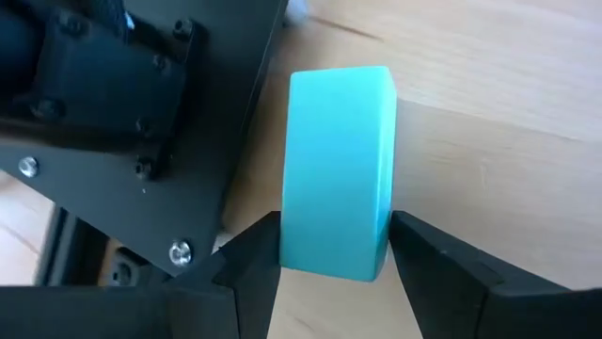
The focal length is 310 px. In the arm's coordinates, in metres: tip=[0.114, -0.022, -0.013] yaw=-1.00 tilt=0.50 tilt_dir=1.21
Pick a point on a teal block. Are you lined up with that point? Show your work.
Teal block: pixel (340, 169)
Spot straight below the gripper: (331, 225)
Offset right in the image ~ 0.007 m
Offset up in the image ~ 0.018 m
Image right, in the arm's axes = (cos(yaw), sin(yaw)) = (cos(-1.00), sin(-1.00)) = (0.540, -0.841)
Image up, in the arm's axes = (-sin(yaw), cos(yaw)) = (0.841, 0.540)
Move = offset right * image right + offset up * image up = 0.007 * (0.540, -0.841) + 0.018 * (0.841, 0.540) = (0.019, 0.004) m
Goal = tip + move = (0.114, -0.022) + (0.019, 0.004) = (0.133, -0.018) m
Length of the move = sqrt(0.019**2 + 0.004**2) = 0.019 m
Lined up (within 0.02 m)? 0.019 < 0.02, so yes
